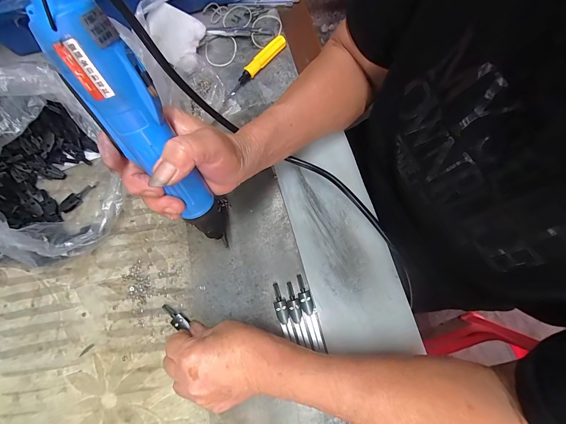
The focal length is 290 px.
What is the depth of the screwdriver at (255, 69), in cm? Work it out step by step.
Edge pixels: (226, 99), (286, 41)
Actual size parallel to the image plane ~ 10.9 cm
Size in the image = sqrt((286 - 226)**2 + (99 - 41)**2) = 83 px
Depth = focal length * actual size / size in the image = 290 * 10.9 / 83 = 38.1 cm
